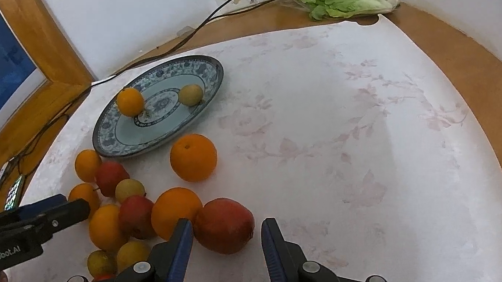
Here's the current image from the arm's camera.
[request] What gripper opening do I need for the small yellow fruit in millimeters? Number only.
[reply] 26
